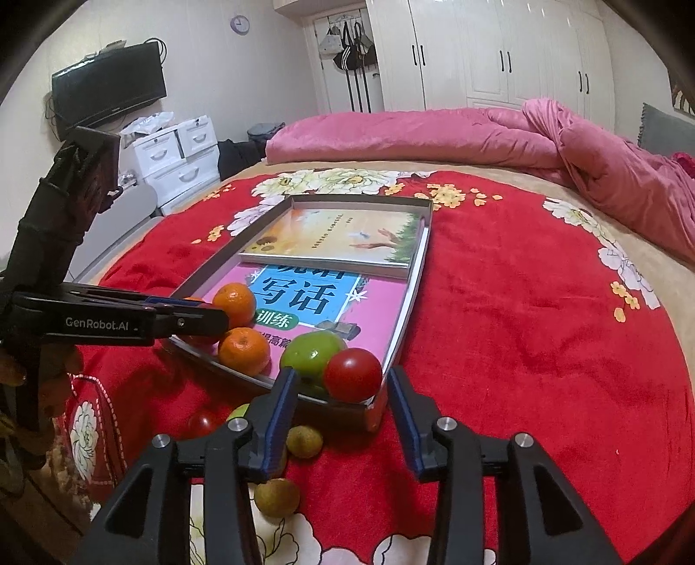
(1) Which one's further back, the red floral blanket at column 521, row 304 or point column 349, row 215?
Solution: point column 349, row 215
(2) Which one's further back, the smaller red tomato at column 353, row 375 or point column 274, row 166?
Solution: point column 274, row 166
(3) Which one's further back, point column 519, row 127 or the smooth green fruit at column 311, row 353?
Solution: point column 519, row 127
